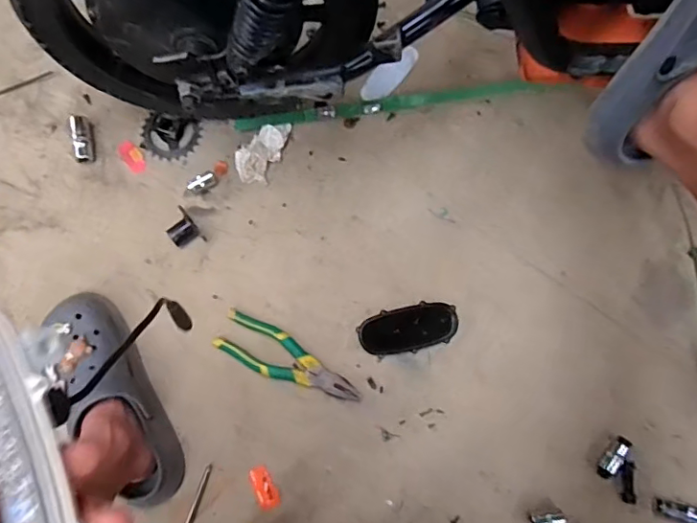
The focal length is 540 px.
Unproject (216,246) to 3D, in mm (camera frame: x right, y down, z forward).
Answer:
(-186, -21, 731)

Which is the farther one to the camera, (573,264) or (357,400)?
(573,264)

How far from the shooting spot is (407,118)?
31.37 inches

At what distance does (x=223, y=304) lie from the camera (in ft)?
2.35

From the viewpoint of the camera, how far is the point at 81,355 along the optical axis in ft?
2.04

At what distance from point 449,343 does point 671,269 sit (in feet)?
1.09

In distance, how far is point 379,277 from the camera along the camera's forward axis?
74.0 centimetres

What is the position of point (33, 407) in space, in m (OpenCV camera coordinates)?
(-0.109, 0.050, 0.176)

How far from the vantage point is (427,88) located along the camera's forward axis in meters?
0.82

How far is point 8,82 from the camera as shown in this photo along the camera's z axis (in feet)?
2.44

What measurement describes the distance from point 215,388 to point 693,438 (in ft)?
2.02

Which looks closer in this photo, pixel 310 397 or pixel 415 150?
pixel 310 397

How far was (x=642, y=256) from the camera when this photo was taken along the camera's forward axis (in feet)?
2.63

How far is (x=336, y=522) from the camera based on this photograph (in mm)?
685

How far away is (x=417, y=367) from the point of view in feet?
2.39

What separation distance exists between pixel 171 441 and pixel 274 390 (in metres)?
0.14

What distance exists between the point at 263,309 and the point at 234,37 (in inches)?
14.56

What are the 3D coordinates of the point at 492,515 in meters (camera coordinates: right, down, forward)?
(0.174, 0.314, 0.706)

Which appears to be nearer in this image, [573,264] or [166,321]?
[166,321]

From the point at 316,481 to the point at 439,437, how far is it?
166 millimetres

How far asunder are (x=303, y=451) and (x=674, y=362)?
1.653 ft
